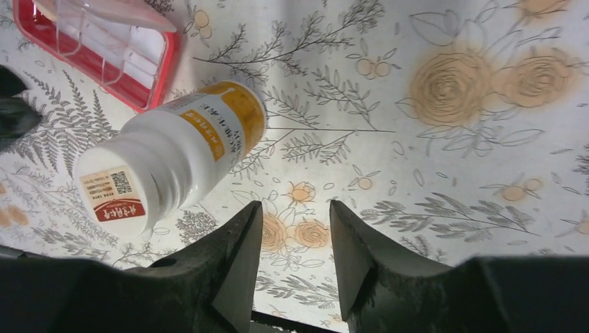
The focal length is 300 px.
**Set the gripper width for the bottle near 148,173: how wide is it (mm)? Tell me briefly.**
From the image, the width of the bottle near 148,173 is estimated at 44 mm.

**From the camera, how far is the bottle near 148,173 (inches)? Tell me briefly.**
The z-distance from the camera to the bottle near 148,173 is 4.5 in.

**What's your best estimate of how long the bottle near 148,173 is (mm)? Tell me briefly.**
The physical length of the bottle near 148,173 comes to roughly 110 mm.

